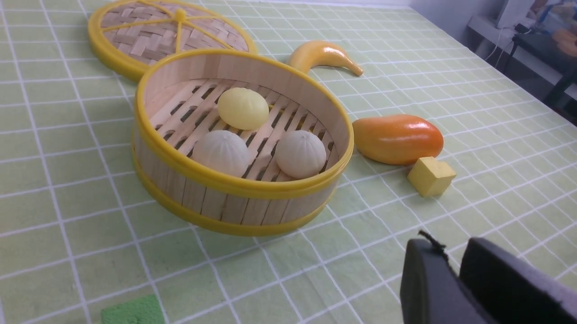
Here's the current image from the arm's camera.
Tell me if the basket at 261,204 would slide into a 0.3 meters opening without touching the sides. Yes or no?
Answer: yes
